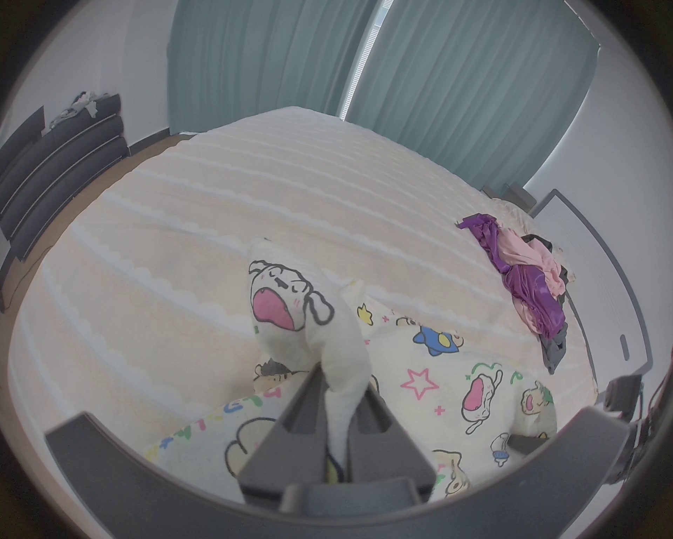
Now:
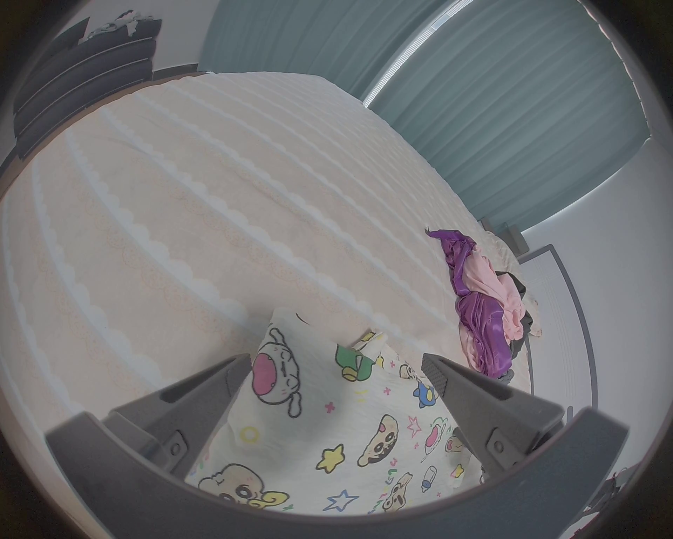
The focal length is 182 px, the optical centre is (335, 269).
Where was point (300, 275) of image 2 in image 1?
[401, 307]
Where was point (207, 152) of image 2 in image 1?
[260, 216]
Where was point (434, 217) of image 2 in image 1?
[454, 207]
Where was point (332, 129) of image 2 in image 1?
[341, 157]
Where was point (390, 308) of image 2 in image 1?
[466, 307]
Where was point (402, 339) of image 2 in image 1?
[483, 329]
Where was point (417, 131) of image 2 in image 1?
[397, 127]
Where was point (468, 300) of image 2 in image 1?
[512, 275]
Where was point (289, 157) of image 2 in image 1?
[330, 198]
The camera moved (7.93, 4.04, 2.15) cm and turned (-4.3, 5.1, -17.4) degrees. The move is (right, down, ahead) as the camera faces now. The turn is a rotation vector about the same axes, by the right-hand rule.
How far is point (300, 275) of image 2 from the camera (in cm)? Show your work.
Match in image 1: (401, 307)
Lens distortion: small
With the camera's turn undone = (401, 307) rotated by (4.3, -5.1, 17.4) degrees = (371, 307)
Disparity in x = 371 − 300 = 71 px
Pixels from centre = 371 − 335 = 36 px
Depth = (focal length × move right − pixels from centre × move ahead) ÷ disparity = (182 × 7.93 − 36 × 2.15) ÷ 71 = (1443.26 − 77.4) ÷ 71 = 1365.86 ÷ 71 = 19.2 cm
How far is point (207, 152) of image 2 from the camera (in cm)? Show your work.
Match in image 1: (260, 216)
Lens distortion: too large to triangulate
Estimated depth ≈ 18.0 cm
